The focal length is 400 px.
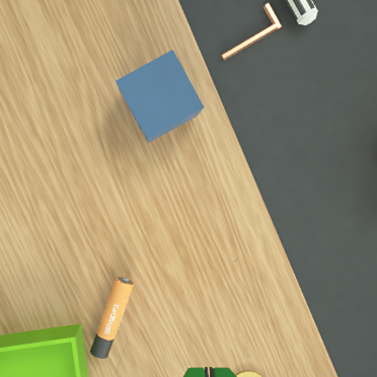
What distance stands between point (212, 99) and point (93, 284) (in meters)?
0.124

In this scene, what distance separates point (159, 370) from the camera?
0.759 feet

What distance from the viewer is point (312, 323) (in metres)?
0.239

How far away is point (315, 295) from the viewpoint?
9.38 inches

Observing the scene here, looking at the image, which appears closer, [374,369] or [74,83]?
[74,83]

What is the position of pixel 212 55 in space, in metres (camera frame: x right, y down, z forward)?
(0.013, -0.075, 0.226)

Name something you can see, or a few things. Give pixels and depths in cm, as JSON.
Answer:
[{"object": "hex key", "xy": [256, 35], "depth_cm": 22.5}, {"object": "battery", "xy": [111, 318], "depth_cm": 21.7}, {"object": "block", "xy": [160, 95], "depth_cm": 19.3}]

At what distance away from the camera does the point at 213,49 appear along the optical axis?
0.742ft

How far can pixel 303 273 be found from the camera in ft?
0.777

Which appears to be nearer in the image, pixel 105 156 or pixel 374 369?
pixel 105 156

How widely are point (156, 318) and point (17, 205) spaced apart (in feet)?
0.332

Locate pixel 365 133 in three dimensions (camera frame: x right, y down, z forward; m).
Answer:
(0.102, -0.032, 0.236)

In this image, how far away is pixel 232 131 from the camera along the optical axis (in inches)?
9.02

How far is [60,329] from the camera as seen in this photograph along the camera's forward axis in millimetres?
220

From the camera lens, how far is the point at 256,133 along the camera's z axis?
0.231m

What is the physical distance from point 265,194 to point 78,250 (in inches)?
4.36

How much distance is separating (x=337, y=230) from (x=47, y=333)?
174mm
